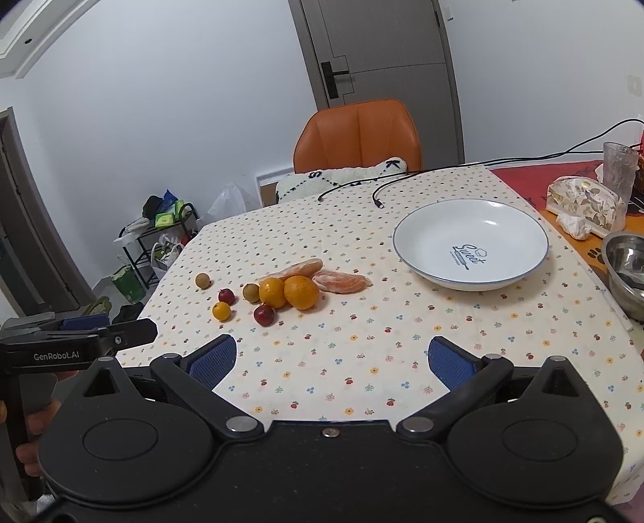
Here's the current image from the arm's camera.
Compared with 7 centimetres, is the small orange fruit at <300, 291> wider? No.
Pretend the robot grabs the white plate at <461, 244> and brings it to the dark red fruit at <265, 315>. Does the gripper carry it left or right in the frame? Left.
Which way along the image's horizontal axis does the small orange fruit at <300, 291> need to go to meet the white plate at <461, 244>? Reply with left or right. Right.
